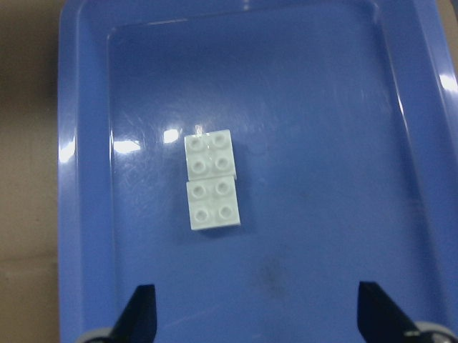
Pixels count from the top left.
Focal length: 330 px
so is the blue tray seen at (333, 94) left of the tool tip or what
nope

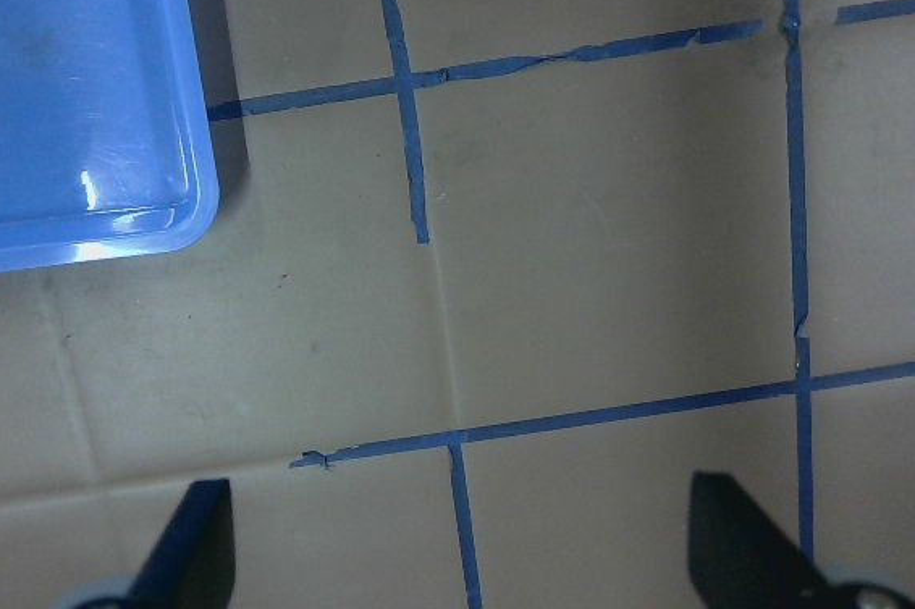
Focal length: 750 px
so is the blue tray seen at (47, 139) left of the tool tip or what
yep

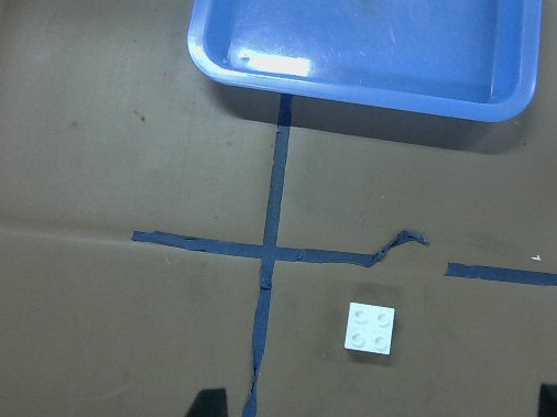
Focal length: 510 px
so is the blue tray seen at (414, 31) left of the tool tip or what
nope

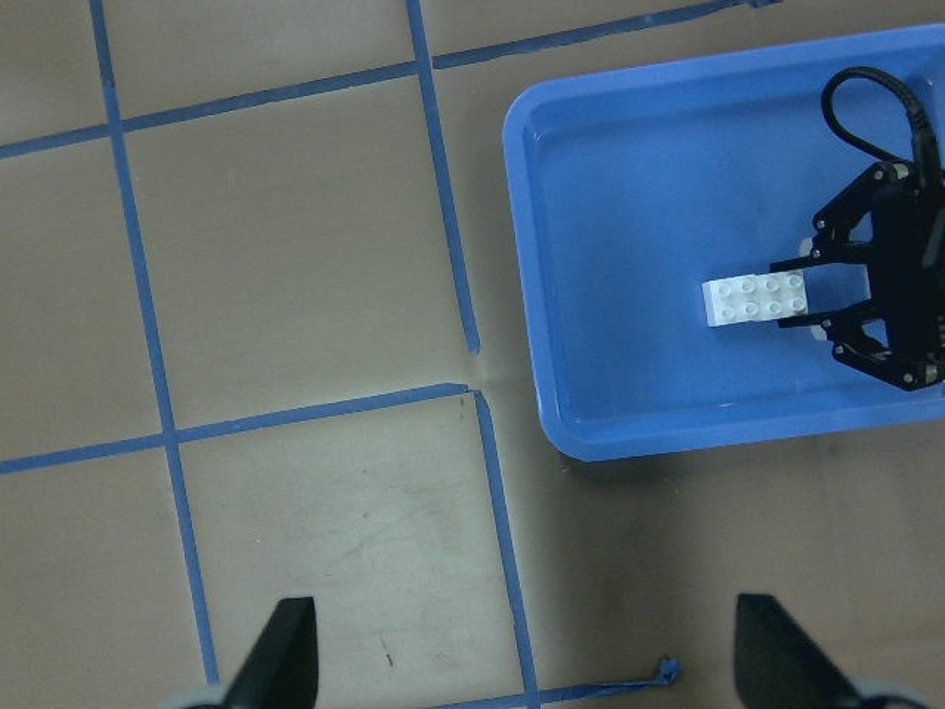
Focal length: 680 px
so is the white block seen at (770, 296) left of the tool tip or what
nope

